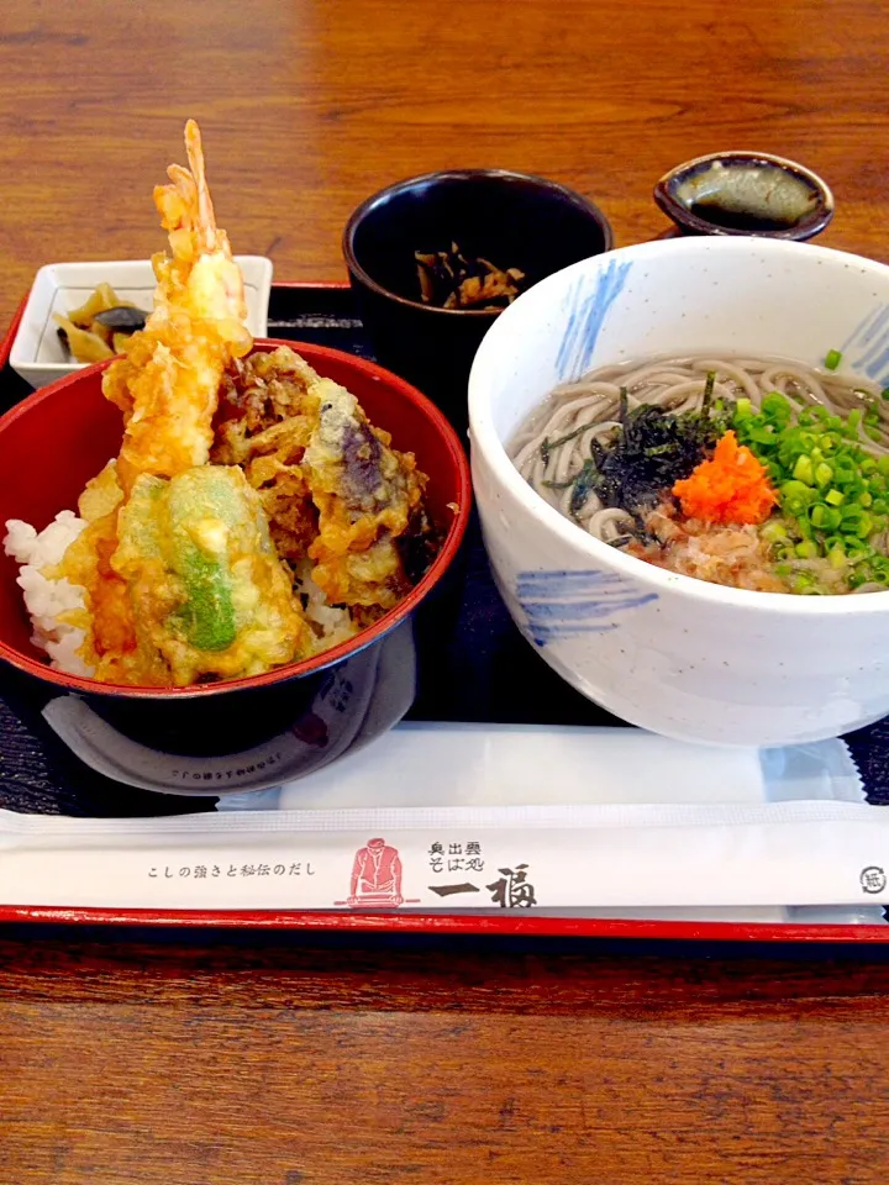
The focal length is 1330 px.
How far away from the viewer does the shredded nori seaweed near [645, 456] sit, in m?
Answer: 0.368 m
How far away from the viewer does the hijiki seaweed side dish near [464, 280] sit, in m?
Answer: 0.435 m
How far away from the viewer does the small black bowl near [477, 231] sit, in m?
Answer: 0.439 m
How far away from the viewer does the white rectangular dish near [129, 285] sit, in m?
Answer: 0.461 m
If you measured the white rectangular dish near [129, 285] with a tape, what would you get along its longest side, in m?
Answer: 0.088 m
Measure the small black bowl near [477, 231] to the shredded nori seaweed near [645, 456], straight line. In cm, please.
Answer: 11.7 cm
